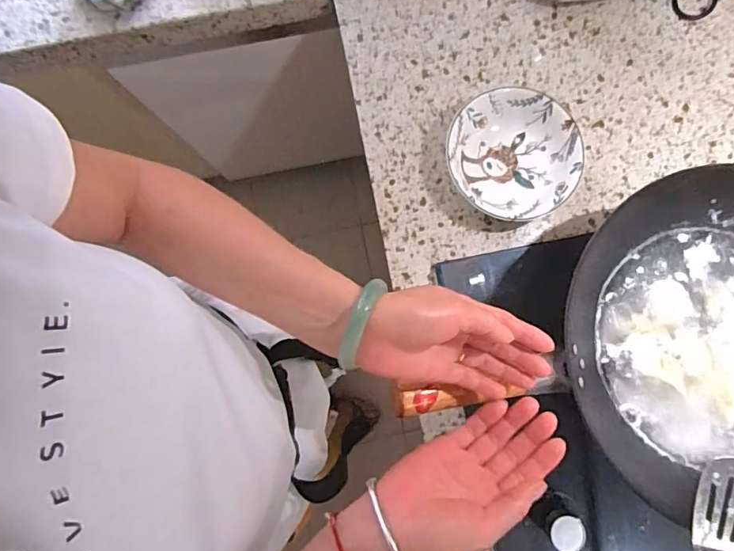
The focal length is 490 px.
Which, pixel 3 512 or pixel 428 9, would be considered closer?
pixel 3 512

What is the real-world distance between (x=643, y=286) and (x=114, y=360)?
1.651 feet

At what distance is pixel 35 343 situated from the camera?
21.4 cm

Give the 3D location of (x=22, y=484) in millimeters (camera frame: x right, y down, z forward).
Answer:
(-126, 76, 197)

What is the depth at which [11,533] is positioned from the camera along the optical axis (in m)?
0.190

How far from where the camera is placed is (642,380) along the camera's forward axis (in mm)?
502

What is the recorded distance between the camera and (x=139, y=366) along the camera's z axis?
0.255m

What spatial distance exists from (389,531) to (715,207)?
464 mm

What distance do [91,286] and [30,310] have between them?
0.090ft

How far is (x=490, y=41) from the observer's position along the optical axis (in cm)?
65.6

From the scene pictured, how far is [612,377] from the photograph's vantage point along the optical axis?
50.4 cm

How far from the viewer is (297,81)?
35.11 inches

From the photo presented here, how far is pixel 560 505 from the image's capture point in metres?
0.578

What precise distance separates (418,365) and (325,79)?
0.702 m

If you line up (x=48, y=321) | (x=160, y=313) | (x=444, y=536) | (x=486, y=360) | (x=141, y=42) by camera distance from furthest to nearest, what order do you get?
(x=141, y=42) → (x=486, y=360) → (x=444, y=536) → (x=160, y=313) → (x=48, y=321)

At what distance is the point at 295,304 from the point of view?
0.350m

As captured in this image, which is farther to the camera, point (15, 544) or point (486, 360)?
point (486, 360)

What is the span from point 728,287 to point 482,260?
10.84 inches

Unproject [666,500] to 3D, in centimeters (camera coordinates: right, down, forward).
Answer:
(27.8, 20.7, 44.6)

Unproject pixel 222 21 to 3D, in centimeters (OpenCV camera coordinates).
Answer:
(-20.9, -37.2, 70.3)

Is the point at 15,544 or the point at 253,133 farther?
the point at 253,133

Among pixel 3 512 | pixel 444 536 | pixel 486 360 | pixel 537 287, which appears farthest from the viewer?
pixel 537 287

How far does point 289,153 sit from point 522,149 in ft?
2.212
